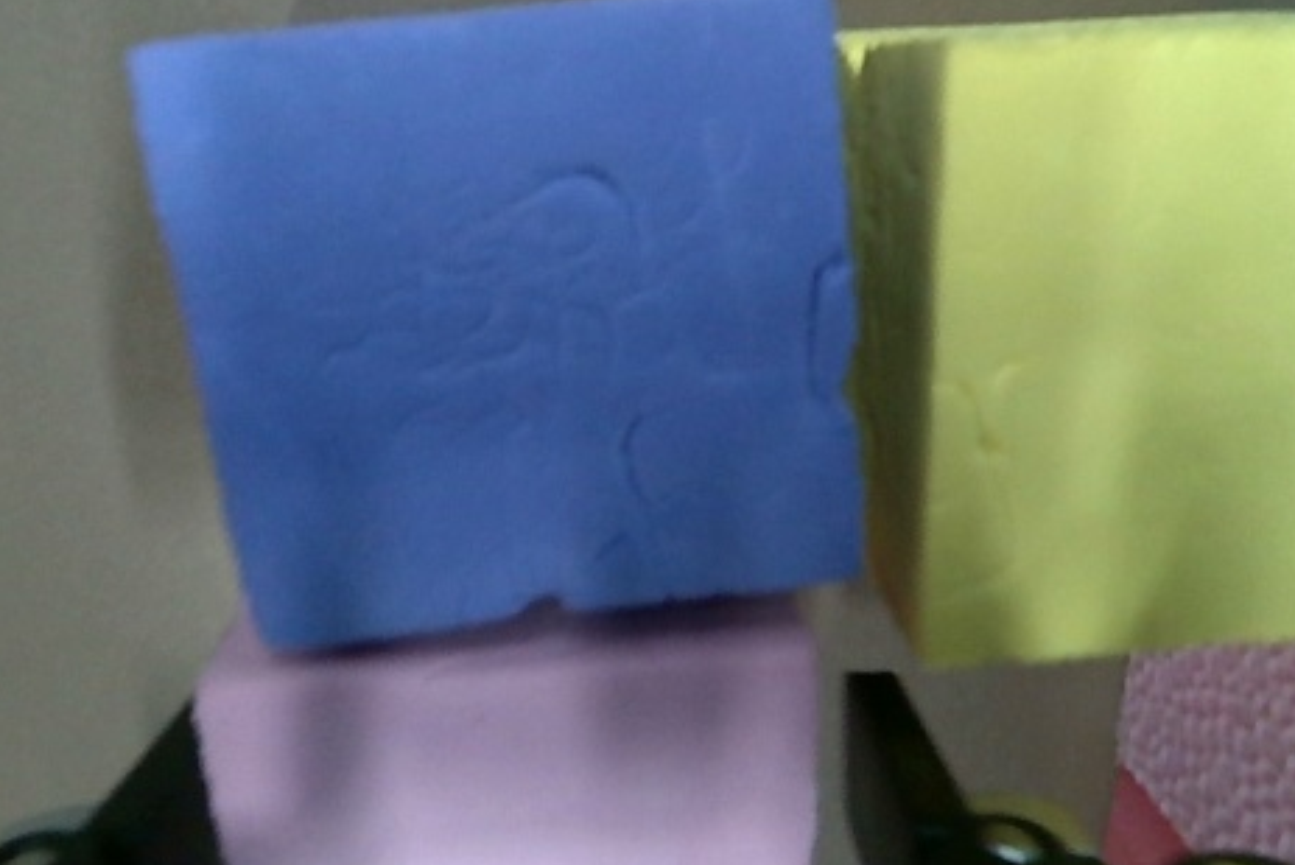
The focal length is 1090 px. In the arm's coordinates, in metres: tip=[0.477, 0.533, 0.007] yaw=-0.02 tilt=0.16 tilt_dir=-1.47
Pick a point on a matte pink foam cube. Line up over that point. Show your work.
Matte pink foam cube: at (552, 788)
Spot straight below the gripper: (555, 656)
Gap right in the picture ≈ 0.002 m
Gap up in the picture ≈ 0.026 m, after correcting for the viewing angle (in raw pixels, the point is below the landing spot)
Picture right, in the arm's axes = (cos(yaw), sin(yaw)) = (cos(-0.02), sin(-0.02)) = (1.000, -0.020)
Picture up, in the arm's axes = (-sin(yaw), cos(yaw)) = (0.020, 1.000)
Move = gap right · picture right + gap up · picture up = 0.002 · (1.000, -0.020) + 0.026 · (0.020, 1.000) = (0.003, 0.026) m
New position = tip + move = (0.477, 0.533) + (0.003, 0.026) = (0.480, 0.559) m
Length of the move = √(0.003² + 0.026²) = 0.026 m
Lined up to begin with (within 0.02 m)? 0.026 ≥ 0.02, so no
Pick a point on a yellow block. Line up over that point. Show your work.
Yellow block: at (1187, 365)
Spot straight below the gripper: (555, 656)
Gap right in the picture ≈ 0.063 m
Gap up in the picture ≈ 0.068 m
Picture right, in the arm's axes = (cos(yaw), sin(yaw)) = (cos(-0.02), sin(-0.02)) = (1.000, -0.020)
Picture up, in the arm's axes = (-sin(yaw), cos(yaw)) = (0.020, 1.000)
Move = gap right · picture right + gap up · picture up = 0.063 · (1.000, -0.020) + 0.068 · (0.020, 1.000) = (0.064, 0.067) m
New position = tip + move = (0.477, 0.533) + (0.064, 0.067) = (0.541, 0.600) m
Length of the move = √(0.064² + 0.067²) = 0.093 m
Lined up to begin with (within 0.02 m)? 0.093 ≥ 0.02, so no
